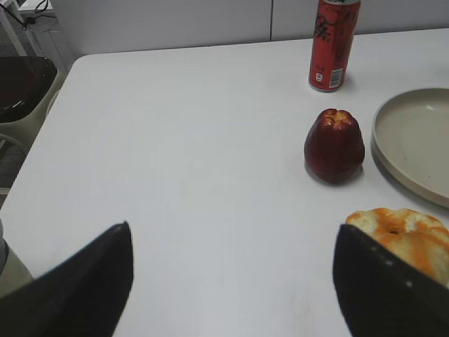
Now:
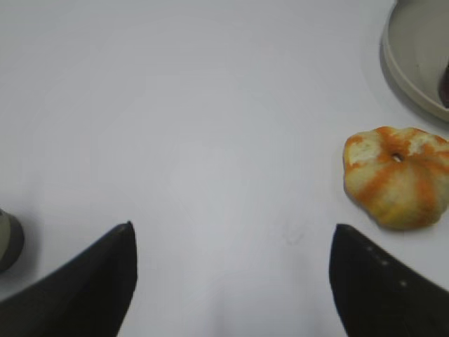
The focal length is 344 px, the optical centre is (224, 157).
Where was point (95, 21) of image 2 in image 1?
[131, 123]
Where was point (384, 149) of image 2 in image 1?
[381, 225]
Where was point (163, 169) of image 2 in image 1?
[177, 241]
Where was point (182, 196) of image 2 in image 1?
[193, 266]
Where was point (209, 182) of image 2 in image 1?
[219, 254]
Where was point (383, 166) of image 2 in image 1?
[380, 237]
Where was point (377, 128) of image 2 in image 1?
[373, 209]
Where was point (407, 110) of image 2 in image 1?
[400, 196]
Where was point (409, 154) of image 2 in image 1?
[406, 231]
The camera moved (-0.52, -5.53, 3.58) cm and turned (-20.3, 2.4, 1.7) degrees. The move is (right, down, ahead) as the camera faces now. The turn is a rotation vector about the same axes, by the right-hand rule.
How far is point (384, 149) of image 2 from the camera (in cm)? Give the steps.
In image 1: (381, 225)
Lens distortion: small
Corrected for the turn = (381, 225) rotated by (20.3, -2.4, -1.7) degrees = (363, 97)
Shift in y = 97 - 149 = -52 px
Pixels from centre = 97 - 157 = -60 px
Depth = (focal length · move down - pixels from centre · move ahead) / shift = (344 · (-5.53) - (-60) · 3.58) / (-52) = (-1902.32 - (-214.8)) / (-52) = -1687.52 / (-52) = 32.5 cm
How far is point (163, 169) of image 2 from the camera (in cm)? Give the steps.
In image 1: (177, 241)
Lens distortion: small
Corrected for the turn = (177, 241) rotated by (20.3, -2.4, -1.7) degrees = (164, 119)
Shift in y = 119 - 169 = -50 px
Pixels from centre = 119 - 157 = -38 px
Depth = (focal length · move down - pixels from centre · move ahead) / shift = (344 · (-5.53) - (-38) · 3.58) / (-50) = (-1902.32 - (-136.04)) / (-50) = -1766.28 / (-50) = 35.3 cm
